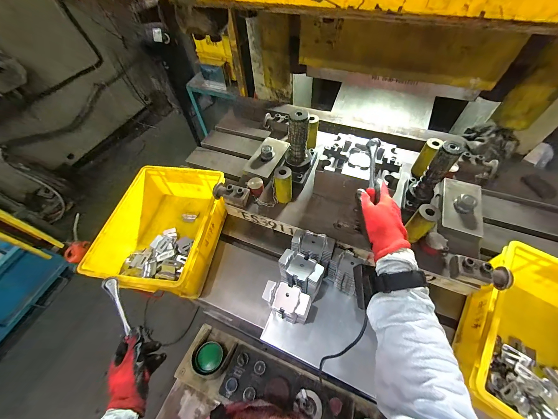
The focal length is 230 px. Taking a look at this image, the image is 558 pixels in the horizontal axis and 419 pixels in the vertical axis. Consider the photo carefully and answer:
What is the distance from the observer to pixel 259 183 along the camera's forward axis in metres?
0.607

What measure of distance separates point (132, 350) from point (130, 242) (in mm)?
329

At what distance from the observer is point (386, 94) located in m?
1.206

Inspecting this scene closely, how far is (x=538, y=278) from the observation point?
546 millimetres

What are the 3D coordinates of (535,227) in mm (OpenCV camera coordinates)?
(764, 54, 703)

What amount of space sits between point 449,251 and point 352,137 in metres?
0.339

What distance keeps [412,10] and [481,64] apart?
0.218 m

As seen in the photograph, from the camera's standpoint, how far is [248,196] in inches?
23.24

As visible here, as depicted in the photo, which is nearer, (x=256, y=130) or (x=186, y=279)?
(x=186, y=279)

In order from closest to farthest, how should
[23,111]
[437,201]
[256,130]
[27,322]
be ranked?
[437,201] → [256,130] → [27,322] → [23,111]

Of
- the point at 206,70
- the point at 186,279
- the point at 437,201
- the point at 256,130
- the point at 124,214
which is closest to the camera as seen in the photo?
the point at 186,279

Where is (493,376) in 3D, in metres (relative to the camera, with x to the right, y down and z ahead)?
(0.423, 0.330, 0.464)

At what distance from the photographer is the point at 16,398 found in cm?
133.8

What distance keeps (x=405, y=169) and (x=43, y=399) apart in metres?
2.265

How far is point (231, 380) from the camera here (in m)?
0.605

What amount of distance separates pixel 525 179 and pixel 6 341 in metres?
2.871

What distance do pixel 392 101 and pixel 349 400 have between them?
1244 millimetres

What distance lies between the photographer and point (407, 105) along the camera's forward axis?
1.150 meters

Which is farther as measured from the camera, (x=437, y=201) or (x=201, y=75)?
(x=201, y=75)

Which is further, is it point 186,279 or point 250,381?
point 250,381

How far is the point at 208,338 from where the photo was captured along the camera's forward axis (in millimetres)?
671

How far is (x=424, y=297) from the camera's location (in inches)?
12.32

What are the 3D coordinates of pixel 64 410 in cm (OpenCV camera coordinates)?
(-131.4, 122.8, 143.1)
